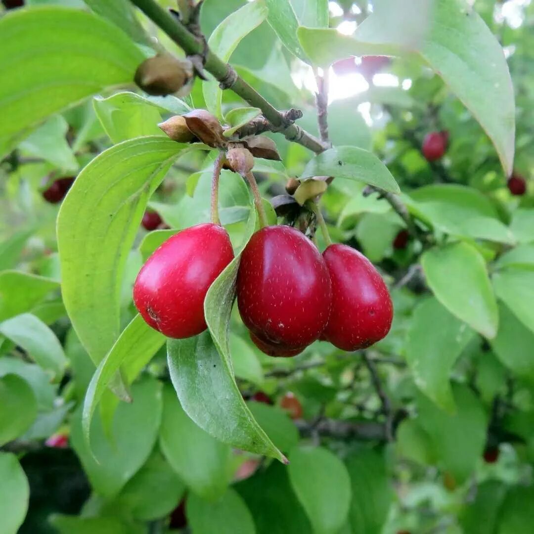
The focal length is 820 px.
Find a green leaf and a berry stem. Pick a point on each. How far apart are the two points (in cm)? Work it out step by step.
Green leaf: pixel (107, 233), depth ~ 12.7 cm
Berry stem: pixel (216, 189), depth ~ 12.3 cm
Difference across the image ~ 1.8 cm
Depth difference = 12.7 - 12.3 = 0.4 cm
Distance = sqrt(difference across the image**2 + depth difference**2) = sqrt(1.8**2 + 0.4**2) = 1.8 cm
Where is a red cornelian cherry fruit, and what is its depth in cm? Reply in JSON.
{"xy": [283, 288], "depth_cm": 11.7}
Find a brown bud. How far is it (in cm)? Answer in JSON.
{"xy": [162, 74], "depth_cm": 10.1}
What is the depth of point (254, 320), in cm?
11.9
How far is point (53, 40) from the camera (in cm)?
9.5
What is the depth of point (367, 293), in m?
0.128
